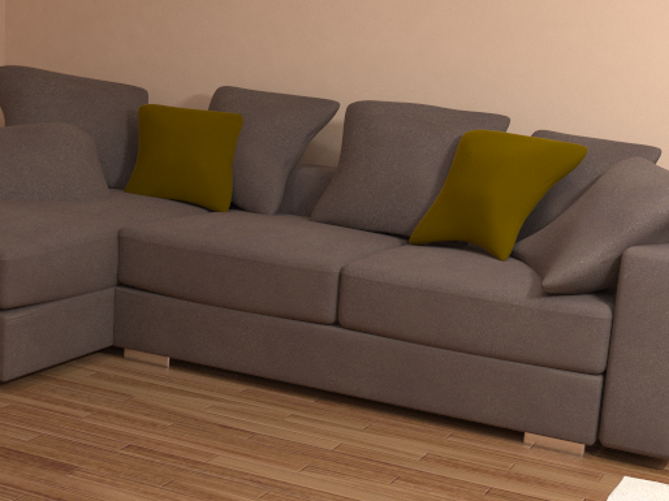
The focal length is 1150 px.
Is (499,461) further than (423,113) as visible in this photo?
No

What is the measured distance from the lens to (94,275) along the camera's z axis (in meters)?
4.61

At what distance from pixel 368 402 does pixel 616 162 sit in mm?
1363

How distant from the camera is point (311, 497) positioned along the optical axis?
349 centimetres

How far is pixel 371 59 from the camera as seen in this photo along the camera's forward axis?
5697 mm

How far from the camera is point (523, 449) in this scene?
4037mm

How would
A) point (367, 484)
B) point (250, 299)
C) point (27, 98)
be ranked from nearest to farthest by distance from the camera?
point (367, 484) < point (250, 299) < point (27, 98)

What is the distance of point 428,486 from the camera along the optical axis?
3.64m

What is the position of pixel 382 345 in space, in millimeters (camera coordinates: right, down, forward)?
(177, 352, 4263)

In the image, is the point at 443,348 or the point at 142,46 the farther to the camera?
the point at 142,46

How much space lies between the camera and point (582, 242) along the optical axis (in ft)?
13.0

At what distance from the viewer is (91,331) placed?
4655 millimetres

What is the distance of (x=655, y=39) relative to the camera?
5.09 meters

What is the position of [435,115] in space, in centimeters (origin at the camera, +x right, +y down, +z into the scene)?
(44, -59, 507)

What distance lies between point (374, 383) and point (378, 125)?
1.30m

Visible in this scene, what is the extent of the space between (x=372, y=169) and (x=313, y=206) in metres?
0.52

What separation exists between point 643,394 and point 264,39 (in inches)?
116

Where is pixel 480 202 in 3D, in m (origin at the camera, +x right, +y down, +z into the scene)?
(0.57, -0.19, 4.50)

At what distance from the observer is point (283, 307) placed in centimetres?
441

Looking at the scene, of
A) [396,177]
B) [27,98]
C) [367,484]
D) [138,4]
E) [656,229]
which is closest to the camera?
[367,484]

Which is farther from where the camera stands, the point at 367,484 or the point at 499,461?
the point at 499,461

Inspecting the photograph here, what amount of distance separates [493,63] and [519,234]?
41.8 inches

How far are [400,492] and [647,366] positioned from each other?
37.9 inches
